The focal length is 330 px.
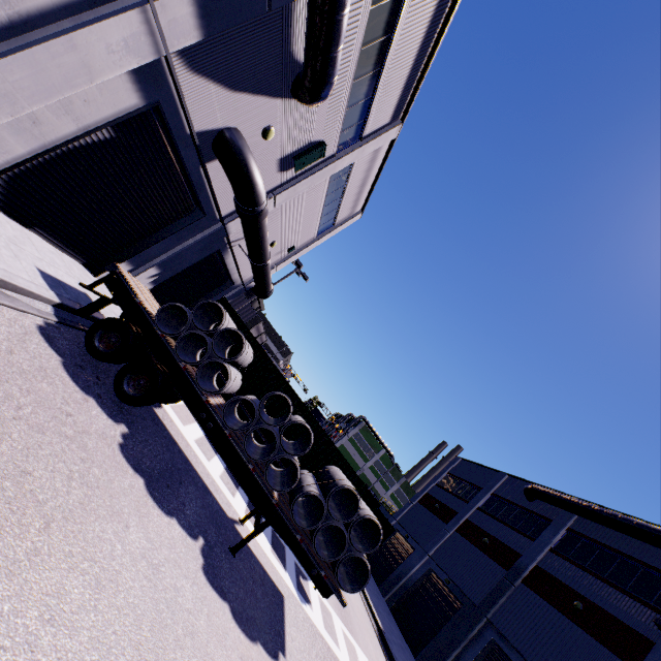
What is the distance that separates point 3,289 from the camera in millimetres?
6156

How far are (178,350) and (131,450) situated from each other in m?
2.46

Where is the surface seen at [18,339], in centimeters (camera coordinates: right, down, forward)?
(-539, 15, 571)

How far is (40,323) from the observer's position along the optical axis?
22.1ft

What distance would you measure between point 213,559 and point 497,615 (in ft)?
70.9

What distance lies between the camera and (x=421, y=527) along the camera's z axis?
31594mm

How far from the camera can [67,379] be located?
629 cm

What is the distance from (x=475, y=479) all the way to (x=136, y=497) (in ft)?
112

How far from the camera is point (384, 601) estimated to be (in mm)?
25797

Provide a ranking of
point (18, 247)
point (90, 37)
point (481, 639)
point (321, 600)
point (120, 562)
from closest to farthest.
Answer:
point (120, 562)
point (90, 37)
point (18, 247)
point (321, 600)
point (481, 639)

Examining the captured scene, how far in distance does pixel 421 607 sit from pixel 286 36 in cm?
3272

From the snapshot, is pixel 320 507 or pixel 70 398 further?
pixel 320 507

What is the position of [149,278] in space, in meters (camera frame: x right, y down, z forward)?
(-7.35, -2.12, 13.41)

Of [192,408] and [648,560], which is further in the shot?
[648,560]

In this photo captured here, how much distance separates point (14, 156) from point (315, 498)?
418 inches

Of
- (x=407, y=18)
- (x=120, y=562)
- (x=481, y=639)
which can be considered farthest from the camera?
(x=481, y=639)

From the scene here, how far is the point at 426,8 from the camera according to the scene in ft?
35.1

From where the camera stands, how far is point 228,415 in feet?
28.3

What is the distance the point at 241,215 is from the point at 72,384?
7696 mm

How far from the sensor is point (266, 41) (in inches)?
321

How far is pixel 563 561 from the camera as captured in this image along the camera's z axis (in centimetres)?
1991

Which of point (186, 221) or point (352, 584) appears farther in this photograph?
point (186, 221)

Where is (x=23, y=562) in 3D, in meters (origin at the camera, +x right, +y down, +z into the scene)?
(-3.11, 2.35, 3.35)
